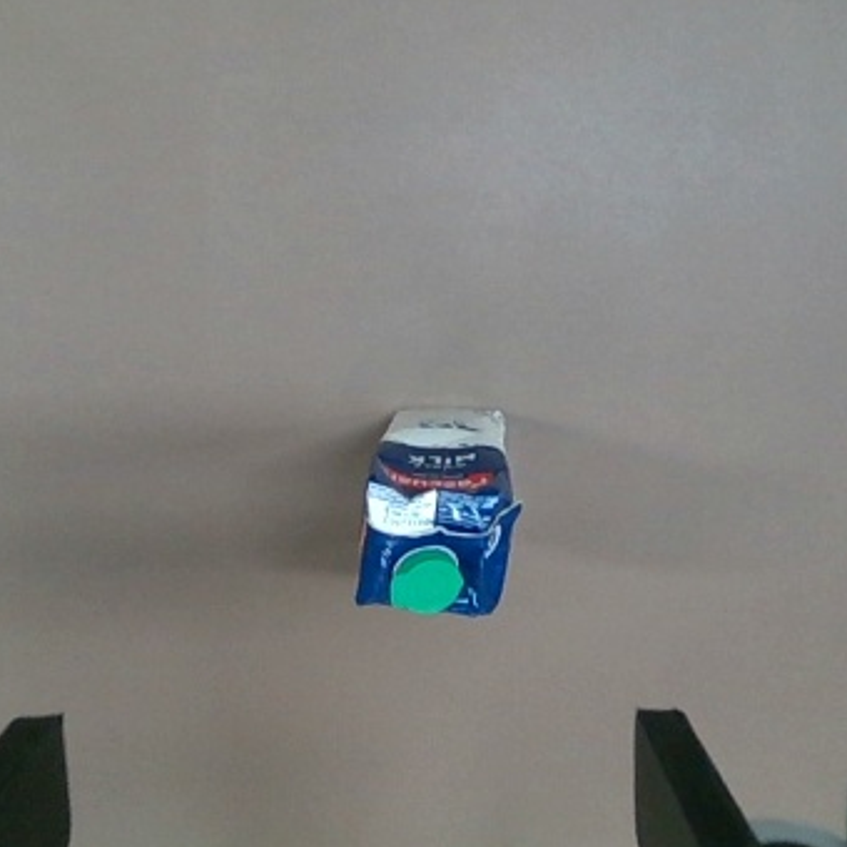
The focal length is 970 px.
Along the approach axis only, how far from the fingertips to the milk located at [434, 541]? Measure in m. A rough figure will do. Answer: 0.28 metres
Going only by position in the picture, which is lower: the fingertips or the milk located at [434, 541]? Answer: the fingertips
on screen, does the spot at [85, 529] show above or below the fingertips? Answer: above
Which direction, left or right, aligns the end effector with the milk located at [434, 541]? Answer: right
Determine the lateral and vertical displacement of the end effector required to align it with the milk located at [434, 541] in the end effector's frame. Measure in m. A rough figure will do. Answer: 0.02 metres right, 0.05 metres down
